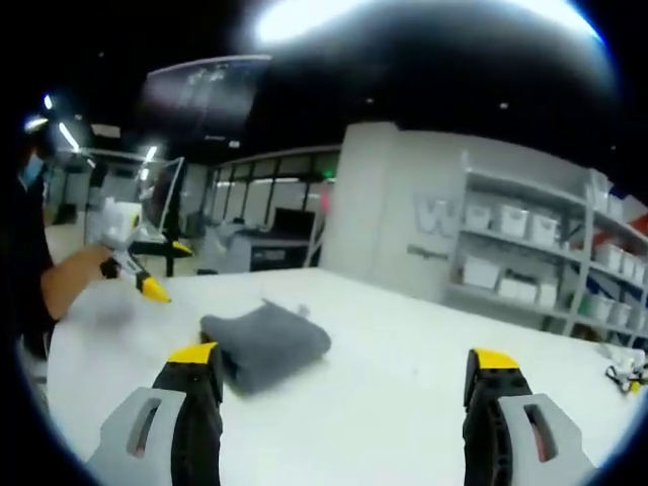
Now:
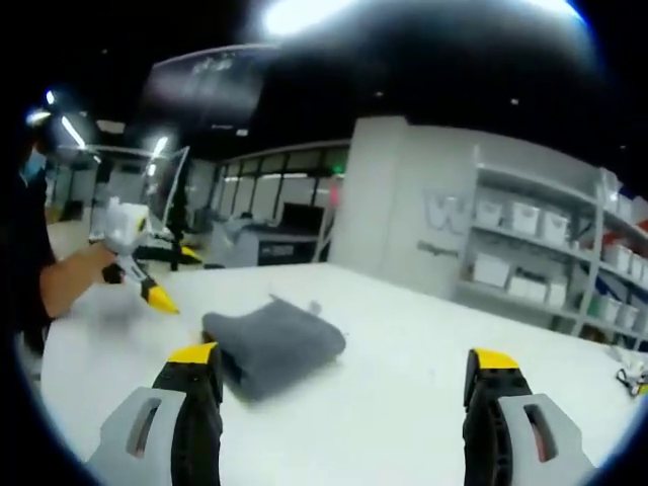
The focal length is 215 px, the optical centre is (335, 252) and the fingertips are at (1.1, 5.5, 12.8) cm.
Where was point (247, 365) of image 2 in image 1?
[243, 360]
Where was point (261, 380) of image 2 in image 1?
[254, 373]
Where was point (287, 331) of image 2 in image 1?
[279, 333]
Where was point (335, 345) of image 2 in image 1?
[321, 345]
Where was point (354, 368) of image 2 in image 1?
[343, 367]
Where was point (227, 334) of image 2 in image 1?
[224, 335]
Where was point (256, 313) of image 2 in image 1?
[250, 315]
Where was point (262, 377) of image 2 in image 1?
[256, 372]
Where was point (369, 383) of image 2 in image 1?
[355, 380]
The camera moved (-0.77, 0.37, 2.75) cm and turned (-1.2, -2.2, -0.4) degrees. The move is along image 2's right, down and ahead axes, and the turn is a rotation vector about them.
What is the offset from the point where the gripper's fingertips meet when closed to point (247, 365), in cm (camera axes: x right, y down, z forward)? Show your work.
In image 1: (243, 360)
Lens distortion: too large to triangulate
Estimated depth ≈ 20.5 cm
Right of the camera ≈ -10.0 cm
Down from the camera ≈ 12.7 cm
Offset = (right, down, depth) − fingertips = (-10.0, 12.7, 20.5) − (1.1, 5.5, 12.8) = (-11.1, 7.2, 7.7) cm
Would the fingertips close on that exact spot? no
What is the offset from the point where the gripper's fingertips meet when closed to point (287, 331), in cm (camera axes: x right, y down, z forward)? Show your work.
In image 1: (279, 333)
Lens distortion: small
Corrected for the turn = (279, 333) rotated by (1.2, 2.2, 0.4) degrees = (288, 327)
Disparity in y = 327 − 331 = -4 px, too small to triangulate
Estimated depth ≈ 29.0 cm
Right of the camera ≈ -7.0 cm
Down from the camera ≈ 11.4 cm
Offset = (right, down, depth) − fingertips = (-7.0, 11.4, 29.0) − (1.1, 5.5, 12.8) = (-8.1, 5.9, 16.2) cm
Would the fingertips close on that exact spot? no
